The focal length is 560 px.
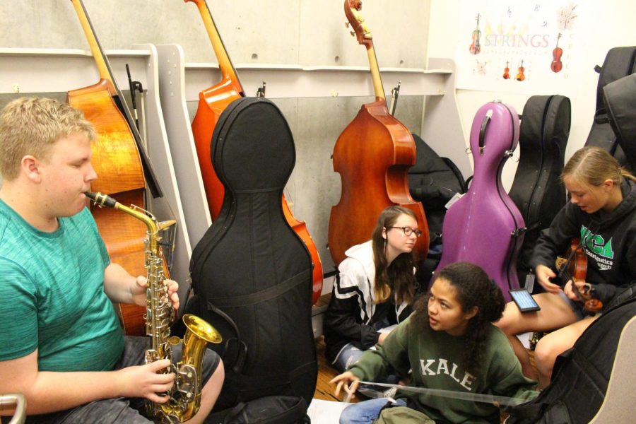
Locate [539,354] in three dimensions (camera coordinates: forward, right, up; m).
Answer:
(1.97, 0.77, -0.50)

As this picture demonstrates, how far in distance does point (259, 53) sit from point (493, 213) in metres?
1.31

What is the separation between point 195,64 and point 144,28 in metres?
0.33

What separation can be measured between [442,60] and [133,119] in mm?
1958

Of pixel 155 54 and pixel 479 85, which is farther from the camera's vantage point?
pixel 479 85

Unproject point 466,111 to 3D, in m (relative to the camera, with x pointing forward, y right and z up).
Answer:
(3.39, 0.89, 0.60)

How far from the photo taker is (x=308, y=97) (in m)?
2.89

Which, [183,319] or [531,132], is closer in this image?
[183,319]

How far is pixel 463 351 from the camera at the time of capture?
169 cm

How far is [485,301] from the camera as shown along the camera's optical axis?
5.57ft

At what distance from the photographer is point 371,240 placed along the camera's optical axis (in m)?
2.37

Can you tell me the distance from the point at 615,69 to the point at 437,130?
110cm

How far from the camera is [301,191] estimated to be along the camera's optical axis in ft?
9.99

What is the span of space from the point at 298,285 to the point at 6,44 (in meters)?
1.33

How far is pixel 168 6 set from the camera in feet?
7.75

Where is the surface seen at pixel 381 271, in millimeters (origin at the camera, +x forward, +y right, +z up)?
(2277, 258, -238)

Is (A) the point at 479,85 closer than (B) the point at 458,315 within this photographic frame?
No

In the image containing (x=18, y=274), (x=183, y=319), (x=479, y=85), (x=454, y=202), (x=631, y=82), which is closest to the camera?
(x=18, y=274)

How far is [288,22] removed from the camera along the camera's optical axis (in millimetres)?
2773

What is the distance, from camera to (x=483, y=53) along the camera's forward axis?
321 centimetres

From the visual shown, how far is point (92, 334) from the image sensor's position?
4.62 feet

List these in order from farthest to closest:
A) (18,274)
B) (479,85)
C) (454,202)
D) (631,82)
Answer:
1. (479,85)
2. (454,202)
3. (631,82)
4. (18,274)

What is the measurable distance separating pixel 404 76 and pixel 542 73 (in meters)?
0.72
